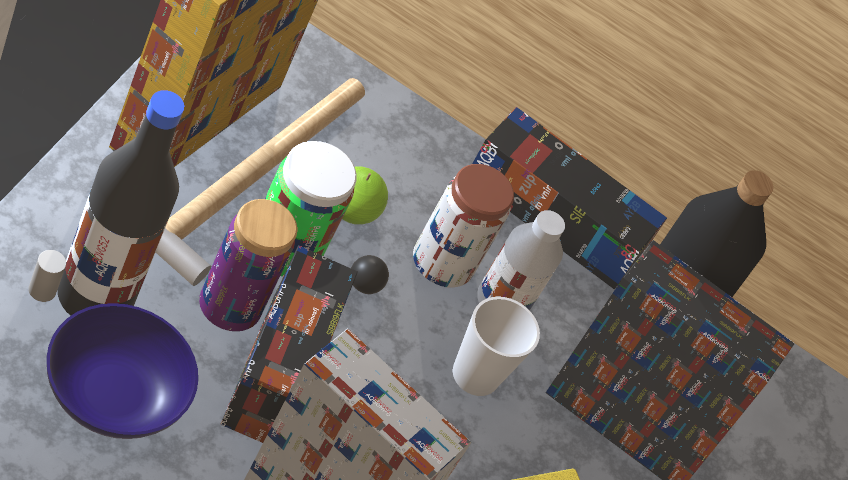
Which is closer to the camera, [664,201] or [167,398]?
[167,398]

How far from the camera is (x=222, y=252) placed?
2249 mm

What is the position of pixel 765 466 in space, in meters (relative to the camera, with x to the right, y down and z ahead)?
(0.351, 0.233, 2.433)

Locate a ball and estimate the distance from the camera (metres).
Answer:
[370,274], 2.368 metres

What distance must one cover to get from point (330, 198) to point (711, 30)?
27.87 inches

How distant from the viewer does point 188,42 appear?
223.3cm

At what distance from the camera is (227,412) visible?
7.327ft

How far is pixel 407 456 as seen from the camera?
2.029 meters

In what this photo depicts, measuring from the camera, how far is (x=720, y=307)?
225.3 cm

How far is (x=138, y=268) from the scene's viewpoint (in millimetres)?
2207

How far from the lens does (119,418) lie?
87.22 inches

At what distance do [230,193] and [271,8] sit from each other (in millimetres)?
203

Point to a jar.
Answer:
(463, 225)

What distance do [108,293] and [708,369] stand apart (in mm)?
573

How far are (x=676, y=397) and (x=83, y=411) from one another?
0.570 m

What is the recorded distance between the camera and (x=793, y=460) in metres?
2.449

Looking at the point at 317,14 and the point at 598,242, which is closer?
the point at 598,242

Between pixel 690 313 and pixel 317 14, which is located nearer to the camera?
pixel 690 313

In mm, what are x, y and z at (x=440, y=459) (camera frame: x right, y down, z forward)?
(14, 189, 2038)
